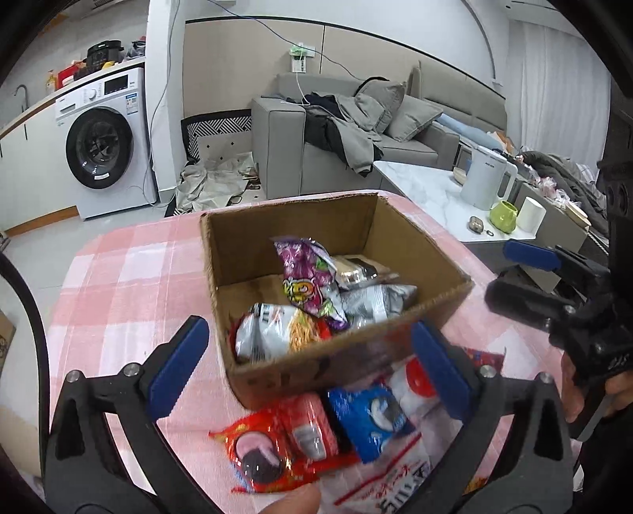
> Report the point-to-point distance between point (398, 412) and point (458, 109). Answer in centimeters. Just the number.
343.1
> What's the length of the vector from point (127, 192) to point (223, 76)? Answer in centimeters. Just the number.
121.8
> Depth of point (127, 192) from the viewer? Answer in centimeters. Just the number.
126.2
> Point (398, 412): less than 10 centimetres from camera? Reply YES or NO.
NO
